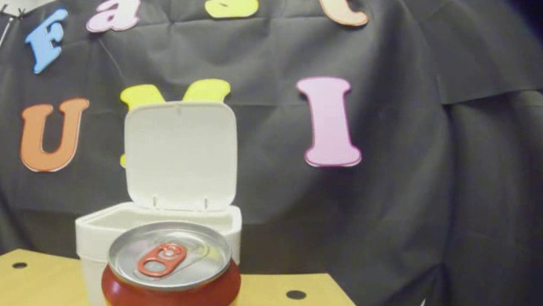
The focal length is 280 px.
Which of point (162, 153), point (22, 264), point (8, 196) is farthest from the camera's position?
point (8, 196)

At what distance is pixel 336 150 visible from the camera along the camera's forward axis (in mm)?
771

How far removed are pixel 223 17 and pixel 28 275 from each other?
45.25 inches

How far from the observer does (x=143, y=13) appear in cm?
84.5

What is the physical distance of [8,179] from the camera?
66.1cm

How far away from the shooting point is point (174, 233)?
120mm

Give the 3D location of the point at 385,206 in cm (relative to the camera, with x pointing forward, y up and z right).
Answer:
(77.7, -16.0, 36.4)

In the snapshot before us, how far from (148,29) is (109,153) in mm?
544

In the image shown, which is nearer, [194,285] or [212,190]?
[194,285]

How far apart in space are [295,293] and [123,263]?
0.66m

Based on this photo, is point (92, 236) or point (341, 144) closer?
point (92, 236)

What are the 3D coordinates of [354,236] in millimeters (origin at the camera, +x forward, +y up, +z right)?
(774, -265, 270)

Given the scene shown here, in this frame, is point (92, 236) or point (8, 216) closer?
point (92, 236)

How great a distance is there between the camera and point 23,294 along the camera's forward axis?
1.170 ft

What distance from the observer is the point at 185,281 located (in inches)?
3.55

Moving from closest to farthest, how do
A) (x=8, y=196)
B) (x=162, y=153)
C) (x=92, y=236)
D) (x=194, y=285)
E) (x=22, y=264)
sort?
(x=194, y=285), (x=92, y=236), (x=162, y=153), (x=22, y=264), (x=8, y=196)

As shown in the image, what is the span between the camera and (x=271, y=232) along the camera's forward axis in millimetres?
761

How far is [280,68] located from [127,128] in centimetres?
55.5

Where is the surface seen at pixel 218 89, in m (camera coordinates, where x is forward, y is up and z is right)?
(0.811, 0.224, -0.148)

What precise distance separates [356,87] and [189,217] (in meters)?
0.66

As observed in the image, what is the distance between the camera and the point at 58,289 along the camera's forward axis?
0.44 metres

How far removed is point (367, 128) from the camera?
788 mm

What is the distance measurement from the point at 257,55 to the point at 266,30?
0.426 ft
